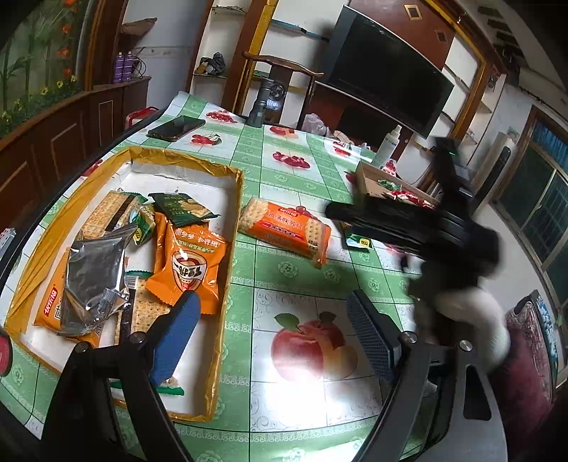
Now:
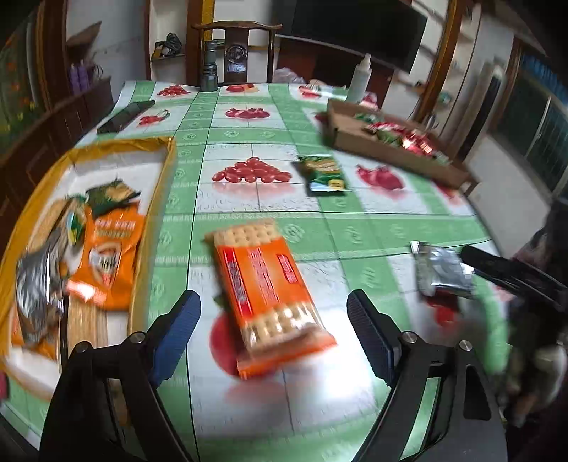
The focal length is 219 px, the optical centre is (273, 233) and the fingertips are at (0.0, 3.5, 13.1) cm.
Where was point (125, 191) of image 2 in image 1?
[202, 209]
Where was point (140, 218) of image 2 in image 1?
[221, 240]
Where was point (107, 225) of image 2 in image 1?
[189, 238]
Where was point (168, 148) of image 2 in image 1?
[237, 179]
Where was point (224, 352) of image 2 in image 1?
[282, 362]
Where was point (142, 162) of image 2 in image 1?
[204, 183]
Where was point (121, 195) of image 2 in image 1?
[199, 212]
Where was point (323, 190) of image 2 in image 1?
[355, 246]
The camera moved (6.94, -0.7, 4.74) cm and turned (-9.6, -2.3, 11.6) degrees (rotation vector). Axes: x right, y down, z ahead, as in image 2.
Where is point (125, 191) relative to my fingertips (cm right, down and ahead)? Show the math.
In image 1: (202, 209)
Lens distortion: too large to triangulate
Depth by eye ≈ 17.6 cm
Right of the camera ≈ -14.4 cm
Down from the camera ≈ -4.1 cm
From the fingertips = (right, down, depth) - fingertips = (-14.4, -4.1, 17.6) - (0.0, 3.5, 13.1) = (-14.4, -7.6, 4.5) cm
If I closed now, would that point be between the fingertips? no
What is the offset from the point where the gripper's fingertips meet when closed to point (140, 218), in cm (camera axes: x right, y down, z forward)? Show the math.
In image 1: (221, 240)
Lens distortion: too large to triangulate
Depth by eye ≈ 16.2 cm
Right of the camera ≈ -11.3 cm
Down from the camera ≈ -1.2 cm
From the fingertips = (right, down, depth) - fingertips = (-11.3, -1.2, 16.2) - (0.0, 3.5, 13.1) = (-11.3, -4.7, 3.1) cm
If I closed now, would that point be between the fingertips? no
